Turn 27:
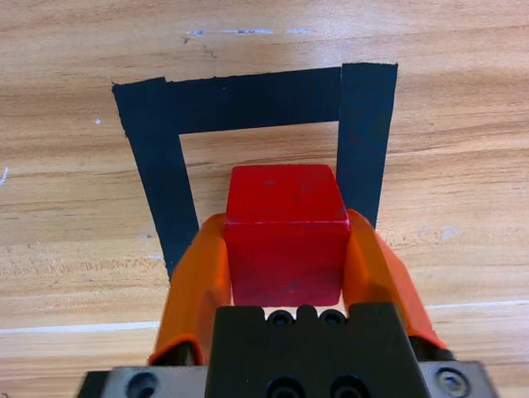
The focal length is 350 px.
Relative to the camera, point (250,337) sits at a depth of 7.1 cm.
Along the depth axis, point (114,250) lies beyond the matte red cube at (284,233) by 5.7 cm.
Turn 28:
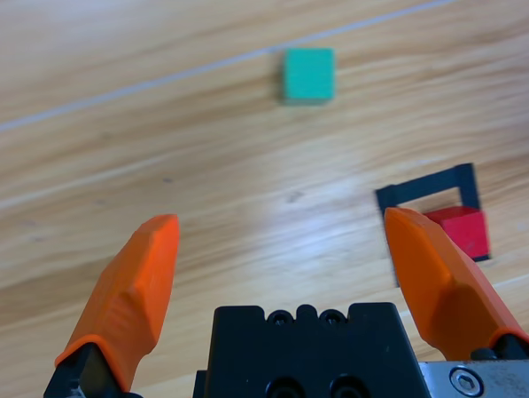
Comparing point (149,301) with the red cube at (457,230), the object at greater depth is the red cube at (457,230).
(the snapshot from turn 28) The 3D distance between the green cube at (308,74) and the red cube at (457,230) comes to 18.7 cm.
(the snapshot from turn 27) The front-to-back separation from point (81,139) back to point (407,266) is 3.9 cm.
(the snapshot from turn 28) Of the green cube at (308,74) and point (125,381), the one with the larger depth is the green cube at (308,74).
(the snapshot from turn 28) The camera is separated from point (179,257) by 33.7 cm.
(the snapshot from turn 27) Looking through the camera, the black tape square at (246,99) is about 12.9 cm away.
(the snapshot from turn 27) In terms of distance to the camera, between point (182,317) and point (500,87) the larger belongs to point (500,87).
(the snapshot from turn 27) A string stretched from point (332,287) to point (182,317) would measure 5.7 cm.
